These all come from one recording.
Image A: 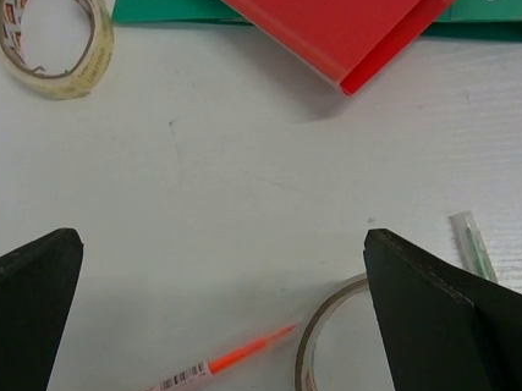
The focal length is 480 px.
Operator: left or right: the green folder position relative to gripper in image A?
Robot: right
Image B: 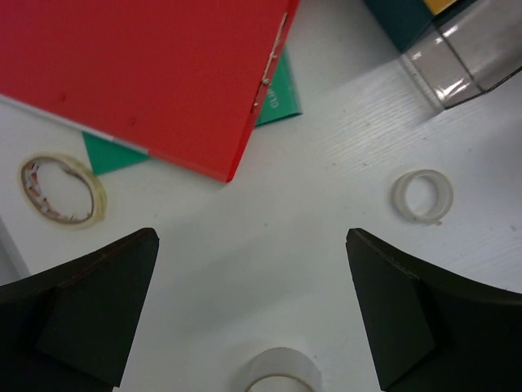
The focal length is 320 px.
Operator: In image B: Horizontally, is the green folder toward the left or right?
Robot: left
